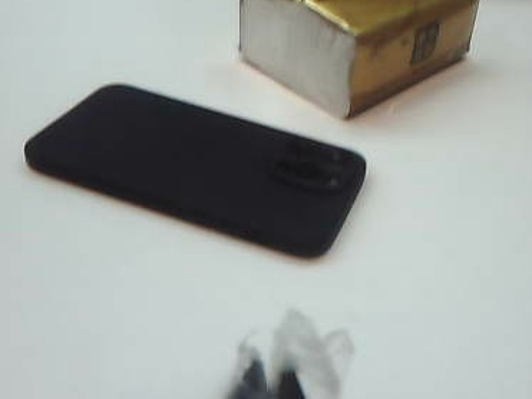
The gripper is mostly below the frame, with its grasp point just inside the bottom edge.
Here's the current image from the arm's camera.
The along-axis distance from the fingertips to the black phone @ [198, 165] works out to 8.3 inches.
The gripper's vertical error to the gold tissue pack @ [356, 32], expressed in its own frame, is 1.9 inches down.
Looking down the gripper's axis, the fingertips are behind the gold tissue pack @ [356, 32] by 11.0 inches.
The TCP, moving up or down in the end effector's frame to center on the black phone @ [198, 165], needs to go 3.7 inches down.
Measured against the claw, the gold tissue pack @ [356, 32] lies right.
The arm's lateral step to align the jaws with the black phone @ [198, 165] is 2.4 inches to the left.
